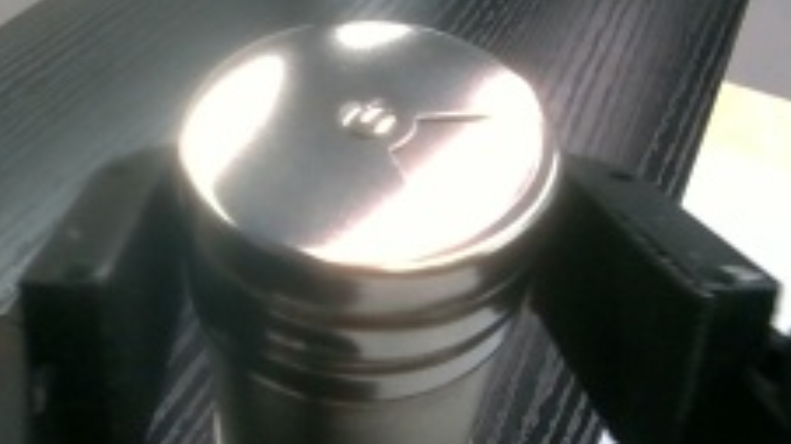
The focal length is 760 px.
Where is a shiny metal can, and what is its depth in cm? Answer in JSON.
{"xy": [369, 148], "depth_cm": 8.1}
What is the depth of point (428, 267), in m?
0.071
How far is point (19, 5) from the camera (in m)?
1.865
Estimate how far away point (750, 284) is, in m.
0.068
